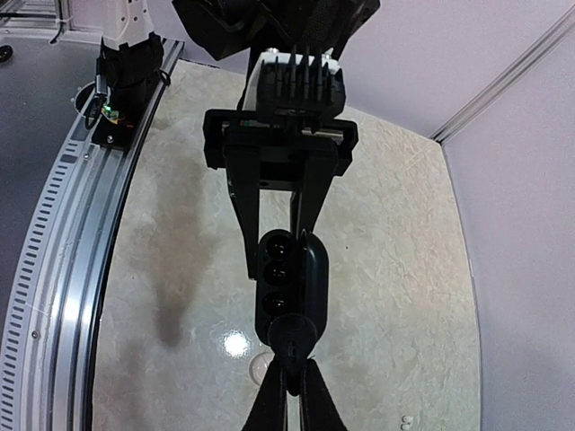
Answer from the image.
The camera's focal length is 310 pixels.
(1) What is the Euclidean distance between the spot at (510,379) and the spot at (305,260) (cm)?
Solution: 62.4 centimeters
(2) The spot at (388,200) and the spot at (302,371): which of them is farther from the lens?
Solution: the spot at (388,200)
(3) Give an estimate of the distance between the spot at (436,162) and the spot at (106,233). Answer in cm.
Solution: 74.5 centimeters
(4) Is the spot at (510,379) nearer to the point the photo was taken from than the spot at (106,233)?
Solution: no
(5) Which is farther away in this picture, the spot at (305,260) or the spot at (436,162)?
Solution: the spot at (436,162)
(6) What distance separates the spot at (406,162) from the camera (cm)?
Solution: 67.5 centimeters
